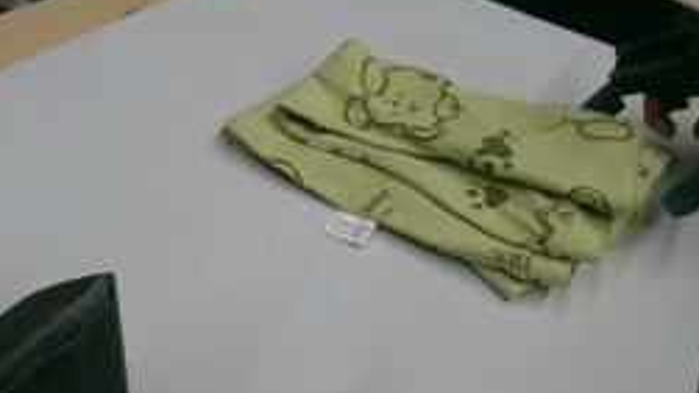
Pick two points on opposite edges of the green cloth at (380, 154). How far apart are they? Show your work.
True size ≈ 25.6 cm
Endpoints: (241, 114), (634, 227)
Size in pixels = sqrt((634 - 241)^2 + (227 - 114)^2) = 409 px
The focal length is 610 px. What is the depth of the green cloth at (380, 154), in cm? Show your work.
Depth = focal length * true size / size in pixels = 610 * 25.6 / 409 = 38.2 cm
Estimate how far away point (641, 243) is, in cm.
38.2
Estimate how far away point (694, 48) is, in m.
0.383
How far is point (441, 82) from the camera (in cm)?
42.7
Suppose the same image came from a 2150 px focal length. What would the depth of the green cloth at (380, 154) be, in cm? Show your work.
Depth = focal length * true size / size in pixels = 2150 * 25.6 / 409 = 134.6 cm
